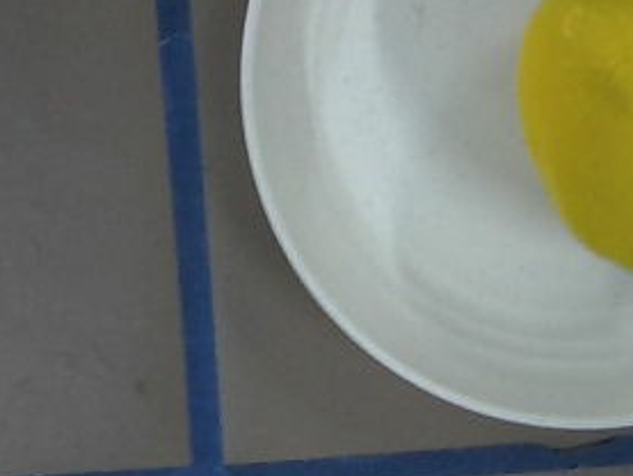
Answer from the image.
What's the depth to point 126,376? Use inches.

About 13.1 in.

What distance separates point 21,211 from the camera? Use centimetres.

About 32.0 cm.

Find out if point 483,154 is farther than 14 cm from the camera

Yes.

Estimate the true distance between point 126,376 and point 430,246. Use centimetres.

About 10.1 cm.

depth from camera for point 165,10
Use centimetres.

About 30.6 cm.

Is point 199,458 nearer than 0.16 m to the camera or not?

No.

